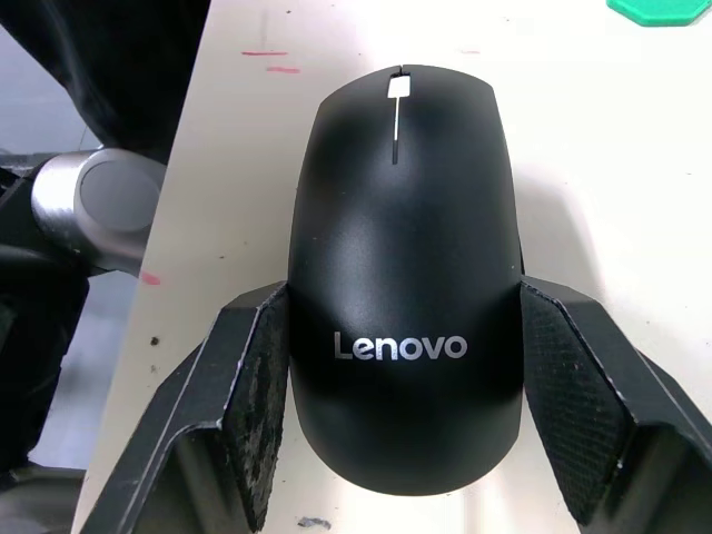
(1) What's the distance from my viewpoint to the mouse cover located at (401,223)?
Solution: 90 mm
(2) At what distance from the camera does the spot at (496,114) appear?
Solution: 117 mm
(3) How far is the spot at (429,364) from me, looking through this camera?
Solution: 82 mm
